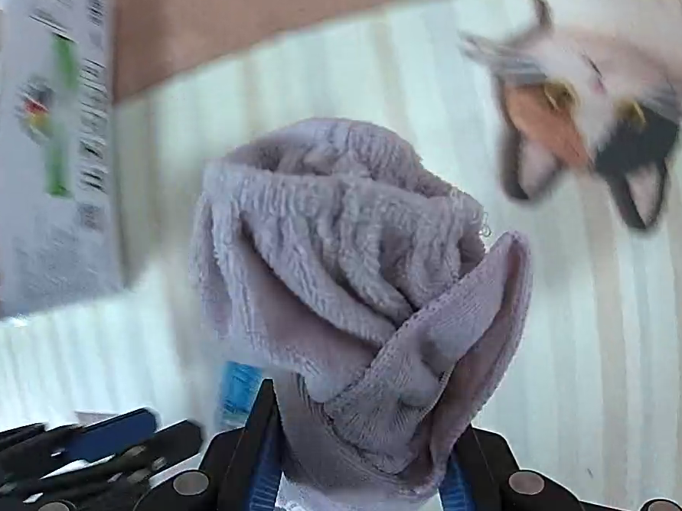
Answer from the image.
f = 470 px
1. If the cardboard box seen at column 54, row 136 were pushed directly away from the centre of the photo, which way would it move in the image, right or left?
A) left B) right
A
2. To approach the cardboard box seen at column 54, row 136, should a gripper at the image's centre head left or right in the picture?
A) left B) right
A
